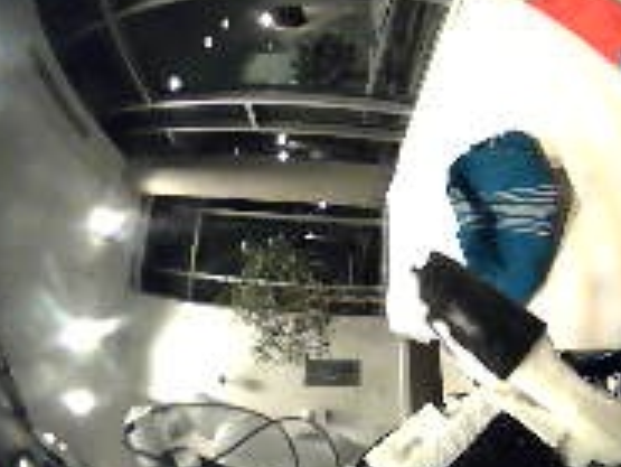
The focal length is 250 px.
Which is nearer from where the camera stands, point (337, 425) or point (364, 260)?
point (337, 425)

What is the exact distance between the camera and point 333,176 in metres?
3.133

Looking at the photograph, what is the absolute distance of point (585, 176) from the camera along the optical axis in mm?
194

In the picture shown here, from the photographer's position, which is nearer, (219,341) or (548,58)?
(548,58)

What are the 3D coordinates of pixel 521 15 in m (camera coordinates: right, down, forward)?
(0.376, -0.431, 0.267)

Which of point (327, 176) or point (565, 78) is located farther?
point (327, 176)

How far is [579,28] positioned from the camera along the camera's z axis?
56mm

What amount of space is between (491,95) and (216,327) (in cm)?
383.8

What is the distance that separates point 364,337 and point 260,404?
165.0cm

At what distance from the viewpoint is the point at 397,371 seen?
10.195 feet

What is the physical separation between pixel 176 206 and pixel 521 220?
16.596ft

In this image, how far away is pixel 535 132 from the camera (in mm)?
289

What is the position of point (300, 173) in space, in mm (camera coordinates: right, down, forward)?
(-144, -740, 3167)

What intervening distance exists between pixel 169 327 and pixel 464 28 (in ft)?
14.140

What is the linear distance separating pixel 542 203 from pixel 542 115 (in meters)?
0.173

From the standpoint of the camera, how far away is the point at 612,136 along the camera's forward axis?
0.143 metres

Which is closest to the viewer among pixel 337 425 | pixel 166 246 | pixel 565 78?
pixel 565 78

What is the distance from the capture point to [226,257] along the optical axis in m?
4.251

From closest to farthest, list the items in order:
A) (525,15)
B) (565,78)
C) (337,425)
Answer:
(565,78)
(525,15)
(337,425)

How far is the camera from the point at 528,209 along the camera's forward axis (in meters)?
0.264

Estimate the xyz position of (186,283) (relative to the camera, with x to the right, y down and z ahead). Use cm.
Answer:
(-201.4, 80.6, 404.4)

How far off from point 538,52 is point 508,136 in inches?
6.80

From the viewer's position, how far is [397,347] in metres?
3.261
